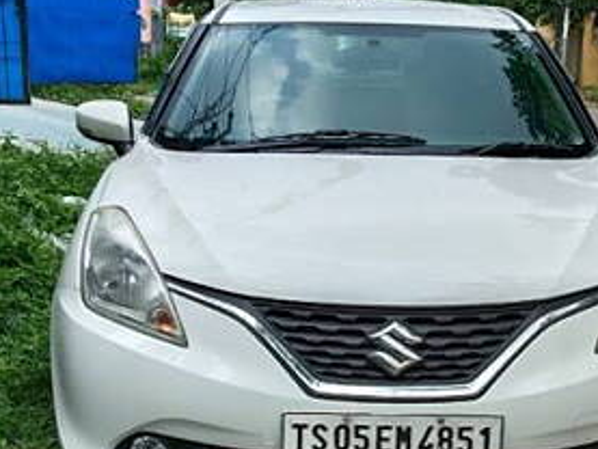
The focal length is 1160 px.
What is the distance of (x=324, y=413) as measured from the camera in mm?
2694

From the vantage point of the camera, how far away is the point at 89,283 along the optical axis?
10.0 feet

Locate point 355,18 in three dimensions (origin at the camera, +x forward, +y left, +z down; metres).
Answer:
(4.30, -0.21, -0.75)

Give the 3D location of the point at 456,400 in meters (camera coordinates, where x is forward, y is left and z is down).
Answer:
(2.71, -0.37, 0.41)

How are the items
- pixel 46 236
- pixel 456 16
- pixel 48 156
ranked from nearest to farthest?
1. pixel 456 16
2. pixel 46 236
3. pixel 48 156

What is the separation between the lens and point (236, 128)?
380 centimetres

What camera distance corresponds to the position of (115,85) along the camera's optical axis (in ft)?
54.3

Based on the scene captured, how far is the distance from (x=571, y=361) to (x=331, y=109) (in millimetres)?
1427

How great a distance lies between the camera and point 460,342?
2760 mm

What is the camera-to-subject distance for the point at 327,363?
108 inches

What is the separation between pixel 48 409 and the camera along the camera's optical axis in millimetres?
3929

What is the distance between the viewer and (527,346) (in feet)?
9.07

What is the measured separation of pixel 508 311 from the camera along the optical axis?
2789 mm

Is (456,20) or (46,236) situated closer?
(456,20)

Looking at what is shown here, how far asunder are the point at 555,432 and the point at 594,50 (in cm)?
2875

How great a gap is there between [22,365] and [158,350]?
148cm

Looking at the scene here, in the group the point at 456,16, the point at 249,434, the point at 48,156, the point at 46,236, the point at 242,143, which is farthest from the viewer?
the point at 48,156

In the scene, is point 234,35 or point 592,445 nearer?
point 592,445

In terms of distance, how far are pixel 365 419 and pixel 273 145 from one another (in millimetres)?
1248

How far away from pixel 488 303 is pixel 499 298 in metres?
0.03

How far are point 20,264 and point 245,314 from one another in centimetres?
275

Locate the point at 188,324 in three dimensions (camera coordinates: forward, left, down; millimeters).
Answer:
(2810, 263, 242)

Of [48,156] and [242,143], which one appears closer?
[242,143]
